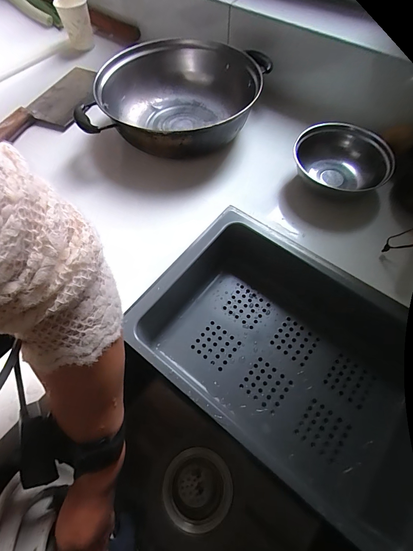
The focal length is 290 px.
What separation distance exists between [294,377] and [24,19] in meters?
1.102

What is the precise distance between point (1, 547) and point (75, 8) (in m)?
0.930

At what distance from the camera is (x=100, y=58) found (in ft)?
2.448

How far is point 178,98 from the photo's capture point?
601 mm

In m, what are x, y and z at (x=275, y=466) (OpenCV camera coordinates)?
(0.069, 0.193, 0.294)

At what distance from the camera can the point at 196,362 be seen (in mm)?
429

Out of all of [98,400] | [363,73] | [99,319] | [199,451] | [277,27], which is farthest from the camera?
[363,73]

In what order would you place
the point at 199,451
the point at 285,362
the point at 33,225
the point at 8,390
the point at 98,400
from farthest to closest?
the point at 199,451 > the point at 285,362 > the point at 8,390 > the point at 98,400 > the point at 33,225

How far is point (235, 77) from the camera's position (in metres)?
0.557

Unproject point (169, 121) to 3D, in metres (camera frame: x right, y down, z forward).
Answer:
(-0.071, -0.300, 0.566)

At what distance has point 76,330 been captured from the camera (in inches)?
7.98

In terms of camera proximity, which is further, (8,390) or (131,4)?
(131,4)

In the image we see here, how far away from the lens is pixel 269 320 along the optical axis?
0.457 metres

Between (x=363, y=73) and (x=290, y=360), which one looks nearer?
(x=290, y=360)

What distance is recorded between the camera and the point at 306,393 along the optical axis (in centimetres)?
40.7

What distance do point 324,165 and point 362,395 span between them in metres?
0.364

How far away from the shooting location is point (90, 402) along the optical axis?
242 mm

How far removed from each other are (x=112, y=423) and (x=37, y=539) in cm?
15.4

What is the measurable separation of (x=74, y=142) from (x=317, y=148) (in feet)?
1.457

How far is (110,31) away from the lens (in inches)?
28.36

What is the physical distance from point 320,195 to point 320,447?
1.190 ft

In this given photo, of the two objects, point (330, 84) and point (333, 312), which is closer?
point (333, 312)

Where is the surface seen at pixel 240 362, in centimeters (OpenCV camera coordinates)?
(5.0, 12.7, 42.8)
